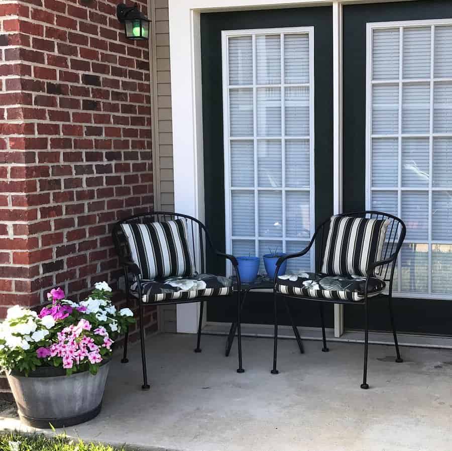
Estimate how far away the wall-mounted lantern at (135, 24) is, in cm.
429.7
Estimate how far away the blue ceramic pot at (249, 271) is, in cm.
440.6
